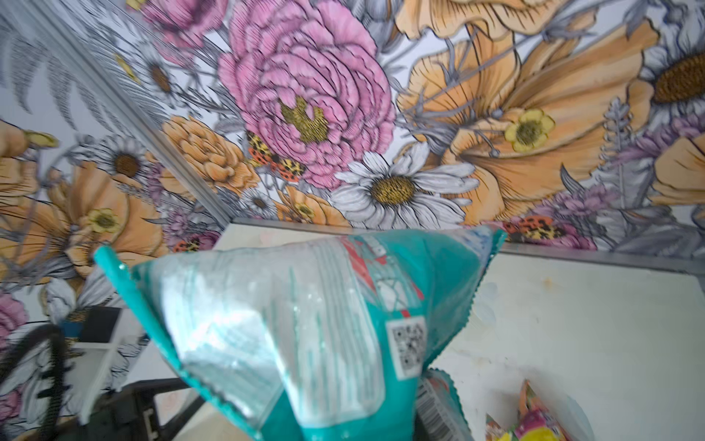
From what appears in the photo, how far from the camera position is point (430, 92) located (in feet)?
1.217

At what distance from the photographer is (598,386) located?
36.9 cm

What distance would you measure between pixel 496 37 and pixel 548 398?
482mm

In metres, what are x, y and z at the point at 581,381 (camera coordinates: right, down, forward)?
(0.362, 0.211, 0.377)

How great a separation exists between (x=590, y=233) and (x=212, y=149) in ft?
2.842

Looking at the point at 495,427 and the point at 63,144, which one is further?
the point at 63,144

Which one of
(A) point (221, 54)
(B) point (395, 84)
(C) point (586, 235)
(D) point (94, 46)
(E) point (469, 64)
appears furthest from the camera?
(D) point (94, 46)

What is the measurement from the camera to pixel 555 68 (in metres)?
0.302

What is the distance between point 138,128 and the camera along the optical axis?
65.0 cm

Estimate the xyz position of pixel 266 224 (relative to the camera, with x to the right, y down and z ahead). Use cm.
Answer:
(-26.3, -2.6, 82.4)

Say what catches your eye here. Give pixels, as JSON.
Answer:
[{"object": "teal packet", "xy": [305, 324]}]

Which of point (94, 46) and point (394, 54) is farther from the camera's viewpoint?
point (94, 46)

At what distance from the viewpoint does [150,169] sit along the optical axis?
692 mm

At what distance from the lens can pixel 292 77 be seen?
43.0 cm

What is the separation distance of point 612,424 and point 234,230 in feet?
3.101

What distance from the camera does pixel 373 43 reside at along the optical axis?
35.0 centimetres

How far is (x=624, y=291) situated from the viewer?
0.425m

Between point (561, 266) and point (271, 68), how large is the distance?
25.17 inches
